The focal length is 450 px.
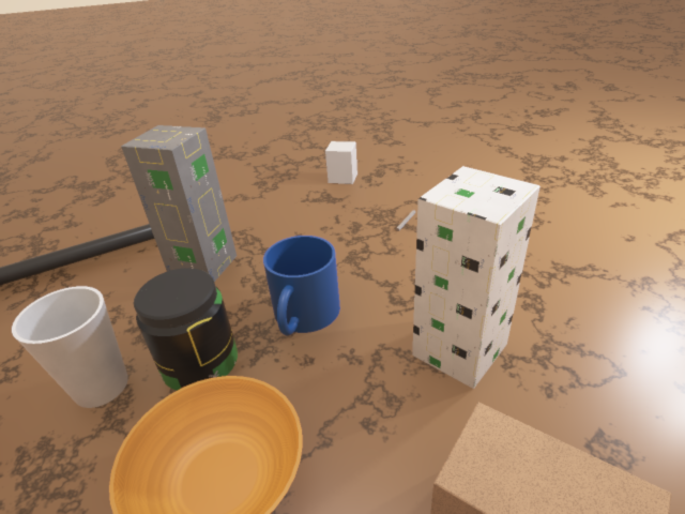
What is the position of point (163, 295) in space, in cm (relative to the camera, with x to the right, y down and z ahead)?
(-17.2, 3.6, 43.4)

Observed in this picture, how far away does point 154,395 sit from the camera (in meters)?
0.469

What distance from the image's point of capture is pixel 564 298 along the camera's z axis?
1.800 ft

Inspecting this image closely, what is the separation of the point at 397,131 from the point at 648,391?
75.0 cm

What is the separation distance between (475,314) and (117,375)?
36.0cm

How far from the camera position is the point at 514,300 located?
452 millimetres

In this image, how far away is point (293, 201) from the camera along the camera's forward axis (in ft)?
2.599

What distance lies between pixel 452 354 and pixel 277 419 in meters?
0.178

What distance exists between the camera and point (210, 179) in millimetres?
578

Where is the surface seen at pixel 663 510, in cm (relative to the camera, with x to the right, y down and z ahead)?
(19.8, 15.7, 28.0)

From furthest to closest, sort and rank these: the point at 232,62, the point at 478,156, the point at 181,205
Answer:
the point at 232,62, the point at 478,156, the point at 181,205

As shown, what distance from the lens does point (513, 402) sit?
1.429ft

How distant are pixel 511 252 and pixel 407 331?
177 mm

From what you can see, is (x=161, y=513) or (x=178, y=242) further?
(x=178, y=242)

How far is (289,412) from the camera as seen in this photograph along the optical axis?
1.295 ft

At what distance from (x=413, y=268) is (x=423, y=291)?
18.8cm

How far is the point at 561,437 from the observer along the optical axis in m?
0.403

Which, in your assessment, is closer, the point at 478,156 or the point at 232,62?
the point at 478,156

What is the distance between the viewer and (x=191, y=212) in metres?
0.549

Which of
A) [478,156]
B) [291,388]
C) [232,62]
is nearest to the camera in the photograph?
[291,388]

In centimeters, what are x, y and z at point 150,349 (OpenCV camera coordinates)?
(-18.7, 9.0, 44.1)

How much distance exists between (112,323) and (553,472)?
50.4 centimetres
